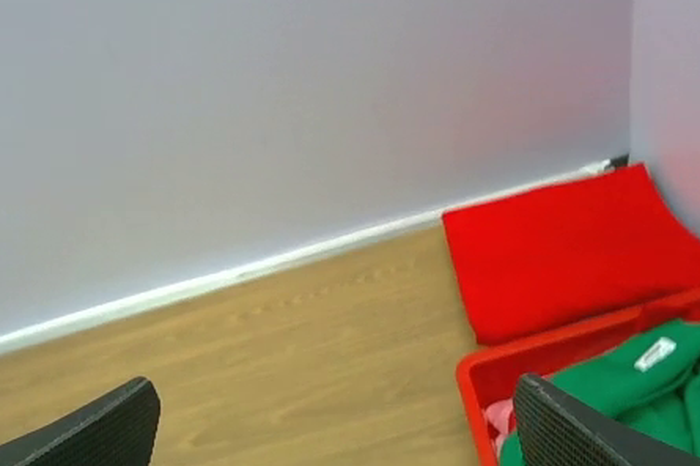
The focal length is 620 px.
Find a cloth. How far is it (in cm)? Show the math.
Location: (560, 254)
Endpoints: (459, 282), (675, 219)
Span in the image = sqrt((675 - 459)^2 + (282 - 219)^2) = 225 px
Physical span: about 24.5 cm
Depth = focal length * physical span / span in the image = 620 * 24.5 / 225 = 67.5 cm
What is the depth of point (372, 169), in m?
0.780
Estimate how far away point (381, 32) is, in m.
0.652
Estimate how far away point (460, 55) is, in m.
0.680
